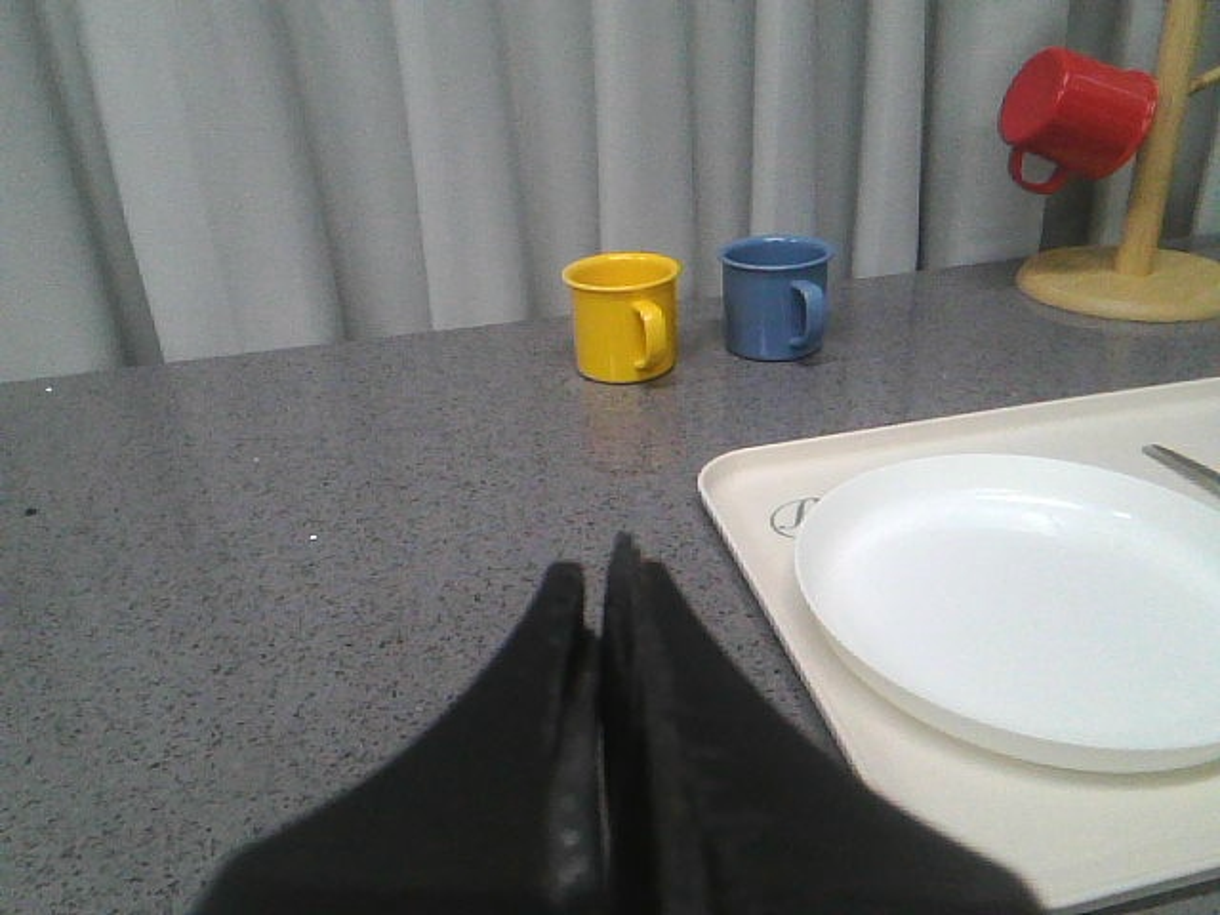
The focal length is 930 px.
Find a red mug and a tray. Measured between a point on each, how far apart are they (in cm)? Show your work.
Red mug: pixel (1074, 109), depth ≈ 61.3 cm
Tray: pixel (1091, 839), depth ≈ 28.0 cm
Offset in the image plane ≈ 36.1 cm
Depth offset = 61.3 - 28.0 = 33.3 cm
Total distance = √(offset in the image plane² + depth offset²) = √(36.1² + 33.3²) = 49.1 cm
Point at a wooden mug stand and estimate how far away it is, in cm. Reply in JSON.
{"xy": [1137, 281], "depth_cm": 69.7}
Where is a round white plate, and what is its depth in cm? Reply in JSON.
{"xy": [1026, 601], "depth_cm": 37.9}
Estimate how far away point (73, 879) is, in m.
0.292
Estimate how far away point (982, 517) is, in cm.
43.4
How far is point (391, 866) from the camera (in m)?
0.057
